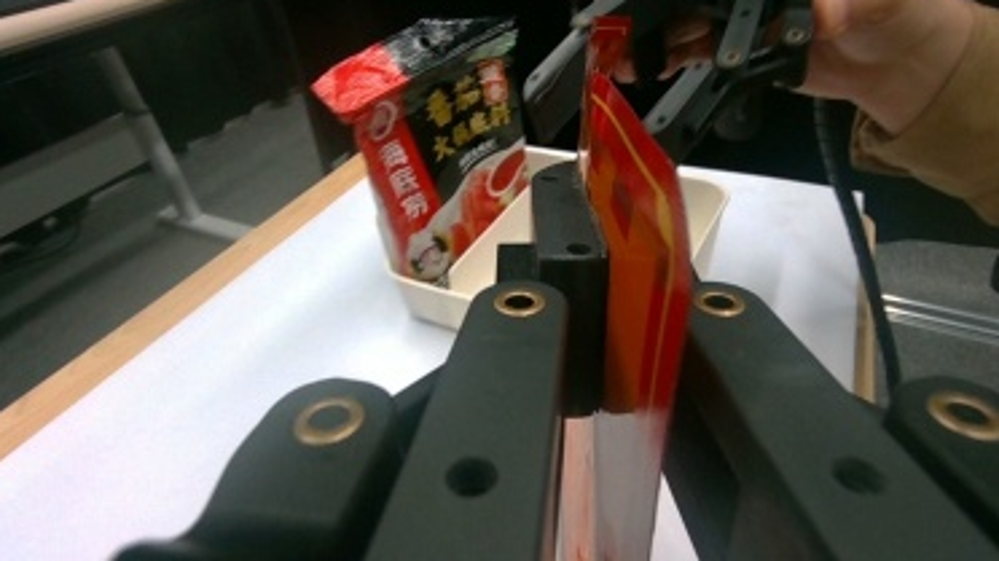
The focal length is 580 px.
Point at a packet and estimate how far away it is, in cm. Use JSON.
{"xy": [420, 92], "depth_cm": 39.4}
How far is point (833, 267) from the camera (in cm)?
47.8
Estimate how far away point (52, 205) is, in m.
1.53
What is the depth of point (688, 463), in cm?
7.6
